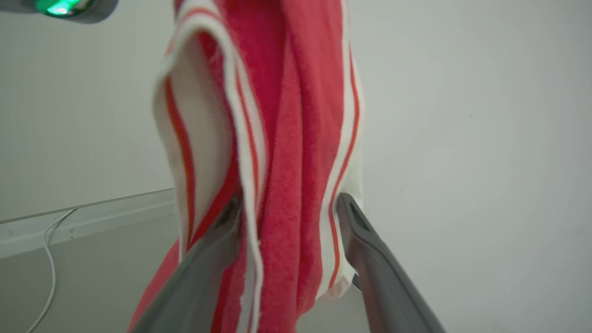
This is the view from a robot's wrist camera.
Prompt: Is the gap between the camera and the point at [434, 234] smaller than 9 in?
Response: No

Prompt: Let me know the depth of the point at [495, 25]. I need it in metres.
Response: 0.434 m

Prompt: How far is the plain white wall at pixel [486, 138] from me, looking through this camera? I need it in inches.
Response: 18.8 in

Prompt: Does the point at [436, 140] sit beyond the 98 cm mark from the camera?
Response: No

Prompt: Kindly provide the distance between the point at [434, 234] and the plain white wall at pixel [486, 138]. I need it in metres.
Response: 0.262 m

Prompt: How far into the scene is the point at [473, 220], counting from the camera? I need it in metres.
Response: 0.518 m

